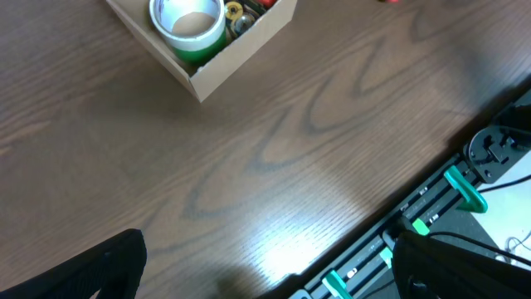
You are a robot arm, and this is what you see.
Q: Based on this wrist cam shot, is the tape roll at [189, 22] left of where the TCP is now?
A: yes
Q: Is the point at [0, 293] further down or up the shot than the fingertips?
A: down
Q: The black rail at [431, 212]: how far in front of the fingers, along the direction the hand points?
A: 23.5 cm
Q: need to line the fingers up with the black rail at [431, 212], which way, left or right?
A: right
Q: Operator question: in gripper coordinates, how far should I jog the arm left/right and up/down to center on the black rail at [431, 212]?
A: right 23.6 cm, then down 17.6 cm
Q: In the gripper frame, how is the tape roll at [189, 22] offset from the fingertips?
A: left 11.6 cm, then up 6.8 cm, then forward 37.2 cm
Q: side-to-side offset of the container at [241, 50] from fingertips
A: left 3.4 cm
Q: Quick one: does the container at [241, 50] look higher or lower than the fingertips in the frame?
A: higher
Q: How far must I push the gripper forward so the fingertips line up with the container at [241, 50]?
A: 29.4 cm
